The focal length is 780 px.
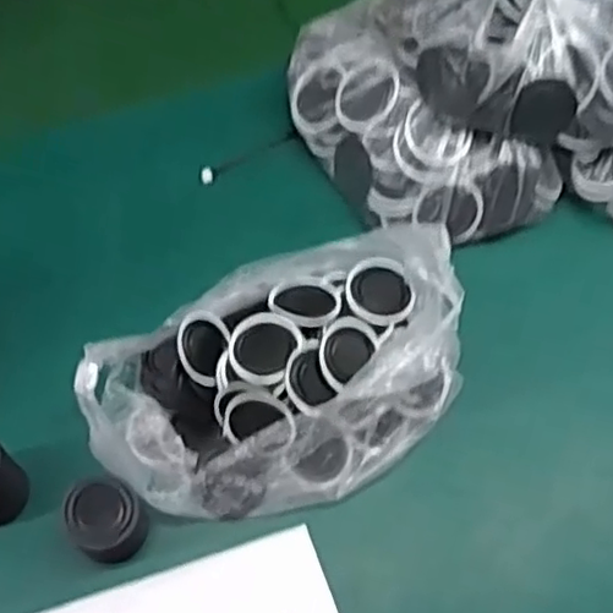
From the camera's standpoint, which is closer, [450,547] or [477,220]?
[450,547]

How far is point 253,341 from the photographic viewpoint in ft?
1.386

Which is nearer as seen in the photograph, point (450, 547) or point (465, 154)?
point (450, 547)

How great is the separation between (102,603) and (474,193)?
1.028ft

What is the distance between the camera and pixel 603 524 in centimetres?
42.5

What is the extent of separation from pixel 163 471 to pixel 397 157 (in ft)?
0.741

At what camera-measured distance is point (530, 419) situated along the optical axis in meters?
0.452

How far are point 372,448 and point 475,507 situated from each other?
65mm

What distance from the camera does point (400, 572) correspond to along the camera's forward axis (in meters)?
0.401

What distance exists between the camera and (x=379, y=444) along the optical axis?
0.422 meters

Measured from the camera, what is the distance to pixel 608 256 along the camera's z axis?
509 mm

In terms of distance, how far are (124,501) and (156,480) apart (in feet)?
0.106

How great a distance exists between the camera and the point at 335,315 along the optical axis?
1.442 ft

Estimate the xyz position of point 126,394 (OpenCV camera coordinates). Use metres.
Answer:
(-0.099, 0.050, 0.423)

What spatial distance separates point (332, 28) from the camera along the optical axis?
0.533 m

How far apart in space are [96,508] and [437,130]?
11.27 inches

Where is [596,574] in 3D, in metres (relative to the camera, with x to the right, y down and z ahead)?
(0.154, 0.144, 0.408)

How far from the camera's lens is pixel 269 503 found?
1.352 ft

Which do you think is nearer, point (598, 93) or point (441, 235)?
point (441, 235)

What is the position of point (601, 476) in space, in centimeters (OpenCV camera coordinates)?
(16.3, 9.7, 43.7)

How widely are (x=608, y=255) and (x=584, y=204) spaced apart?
0.034m
